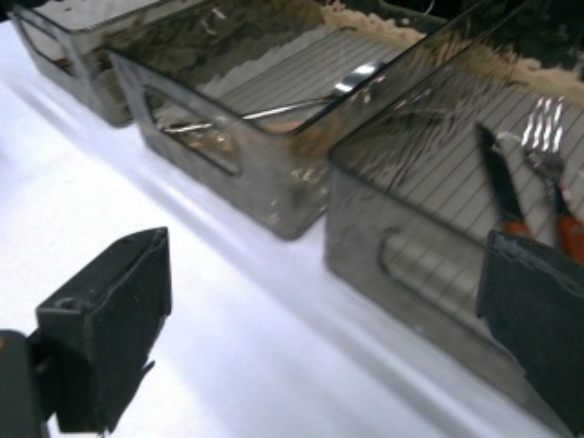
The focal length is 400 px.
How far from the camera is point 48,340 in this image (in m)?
0.06

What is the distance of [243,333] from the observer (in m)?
0.19

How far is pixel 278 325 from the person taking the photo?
0.639 feet

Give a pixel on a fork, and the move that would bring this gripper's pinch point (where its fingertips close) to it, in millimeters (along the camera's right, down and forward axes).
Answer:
(552, 152), offset (171, -52, 160)

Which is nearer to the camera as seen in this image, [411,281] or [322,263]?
[411,281]

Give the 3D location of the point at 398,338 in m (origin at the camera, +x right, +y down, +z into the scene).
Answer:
(0.050, 0.057, 0.189)

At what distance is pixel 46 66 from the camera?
34.5 cm

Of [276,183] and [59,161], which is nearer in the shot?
[276,183]

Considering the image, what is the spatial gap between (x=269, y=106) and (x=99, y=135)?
0.442 ft

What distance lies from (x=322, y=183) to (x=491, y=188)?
11.2 cm

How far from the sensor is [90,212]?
0.25 metres

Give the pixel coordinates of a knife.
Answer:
[497, 179]

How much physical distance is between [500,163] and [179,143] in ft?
0.69

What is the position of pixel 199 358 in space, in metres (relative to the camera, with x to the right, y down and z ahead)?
(-0.043, 0.066, 0.185)

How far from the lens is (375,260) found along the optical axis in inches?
6.92

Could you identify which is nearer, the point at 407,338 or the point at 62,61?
the point at 407,338

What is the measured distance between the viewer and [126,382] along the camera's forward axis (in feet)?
0.24

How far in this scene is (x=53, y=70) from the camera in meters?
0.34

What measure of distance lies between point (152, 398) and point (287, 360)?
0.06 metres
